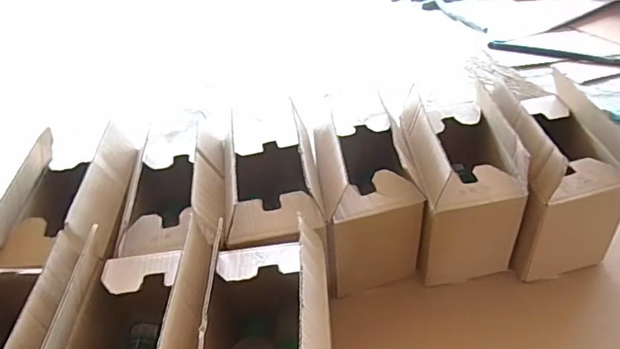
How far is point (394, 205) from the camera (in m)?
0.661
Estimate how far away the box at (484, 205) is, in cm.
73.9
